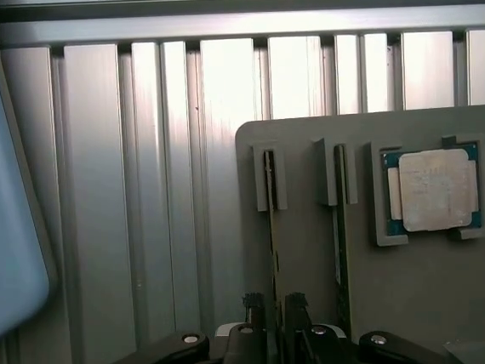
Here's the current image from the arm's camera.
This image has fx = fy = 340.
Distance of the grey holder located at column 422, row 299 from the lens?
1: 19.3 centimeters
2: 12.3 centimeters
3: 30.4 centimeters

1

distance from camera to the square silver processor located at column 429, row 189?
1: 10.9 centimeters
2: 6.6 centimeters
3: 17.9 centimeters
4: 4.0 centimeters

3

Estimate how far from the lens the spot at column 461, row 83 is.
1: 28.6 centimeters
2: 20.3 centimeters
3: 14.4 centimeters
4: 10.3 centimeters

2

depth from camera for the spot at column 426, row 238
1: 19.3 centimeters
2: 27.0 centimeters

1

